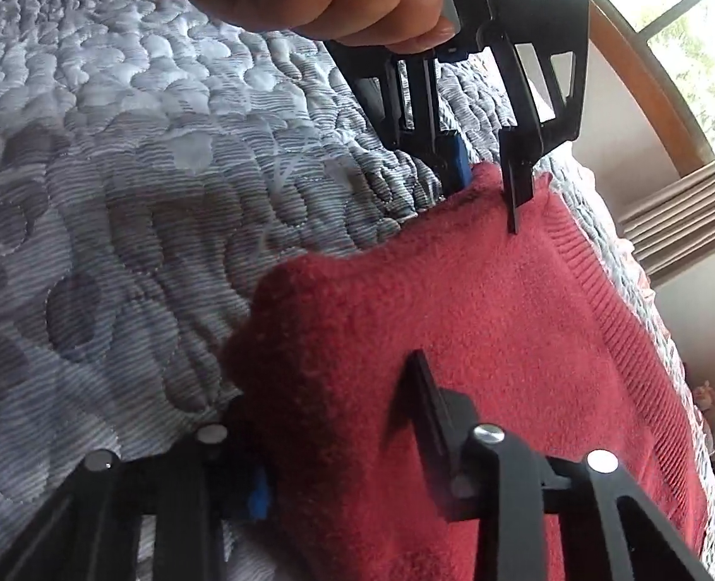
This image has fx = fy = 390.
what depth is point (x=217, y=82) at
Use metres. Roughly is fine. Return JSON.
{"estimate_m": 0.16}
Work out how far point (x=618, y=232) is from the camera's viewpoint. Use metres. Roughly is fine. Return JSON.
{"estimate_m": 1.34}
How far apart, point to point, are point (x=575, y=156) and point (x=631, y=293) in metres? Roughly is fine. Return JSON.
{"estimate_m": 1.46}
